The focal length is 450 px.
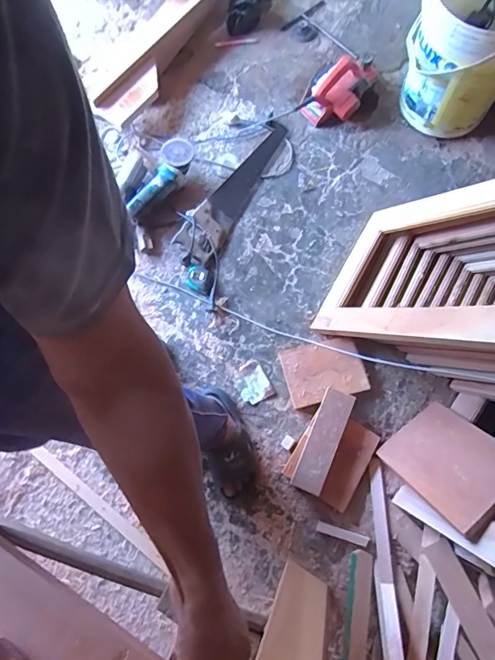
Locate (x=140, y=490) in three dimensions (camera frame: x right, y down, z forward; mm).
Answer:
(-90, 135, 386)

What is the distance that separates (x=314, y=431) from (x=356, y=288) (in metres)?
0.40

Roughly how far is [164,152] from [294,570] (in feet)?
3.77

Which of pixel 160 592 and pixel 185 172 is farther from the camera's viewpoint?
pixel 185 172

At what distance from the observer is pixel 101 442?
1.216 ft

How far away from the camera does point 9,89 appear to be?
15.8 centimetres

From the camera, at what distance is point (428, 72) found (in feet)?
3.88

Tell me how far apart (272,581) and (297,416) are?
0.39m

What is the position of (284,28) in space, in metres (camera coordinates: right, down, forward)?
(0.129, -1.034, 1.518)

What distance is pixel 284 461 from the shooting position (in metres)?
1.15

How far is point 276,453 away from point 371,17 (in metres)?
1.42

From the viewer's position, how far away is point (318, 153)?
1380 mm

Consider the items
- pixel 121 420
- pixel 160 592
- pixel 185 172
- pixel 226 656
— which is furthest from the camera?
pixel 185 172

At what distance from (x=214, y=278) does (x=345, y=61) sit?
2.529 feet

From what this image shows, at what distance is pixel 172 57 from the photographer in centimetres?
148.5

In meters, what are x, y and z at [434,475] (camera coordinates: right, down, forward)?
(0.417, 0.323, 1.006)

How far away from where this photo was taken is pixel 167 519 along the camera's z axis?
1.275ft

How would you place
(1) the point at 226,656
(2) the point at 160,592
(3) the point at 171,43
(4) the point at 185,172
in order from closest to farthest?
1. (1) the point at 226,656
2. (2) the point at 160,592
3. (4) the point at 185,172
4. (3) the point at 171,43

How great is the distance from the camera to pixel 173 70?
147.2 centimetres

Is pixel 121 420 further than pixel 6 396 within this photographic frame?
No

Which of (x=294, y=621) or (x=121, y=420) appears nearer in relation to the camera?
(x=121, y=420)

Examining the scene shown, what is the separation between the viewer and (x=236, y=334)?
1245 millimetres

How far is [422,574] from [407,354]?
51.6cm
